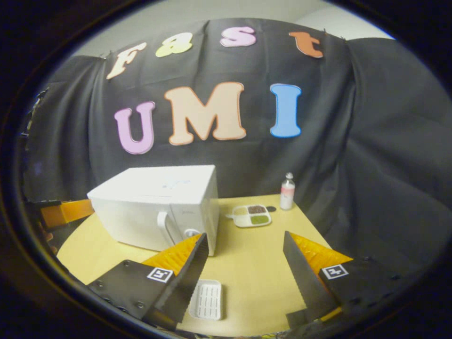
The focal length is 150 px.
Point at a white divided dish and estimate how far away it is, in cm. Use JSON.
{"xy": [252, 214], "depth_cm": 62.7}
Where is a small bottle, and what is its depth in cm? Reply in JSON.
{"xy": [287, 190], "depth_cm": 63.4}
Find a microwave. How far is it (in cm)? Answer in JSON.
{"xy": [158, 205], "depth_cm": 31.1}
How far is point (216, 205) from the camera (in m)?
0.575
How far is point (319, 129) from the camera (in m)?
0.669
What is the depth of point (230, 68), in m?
0.535
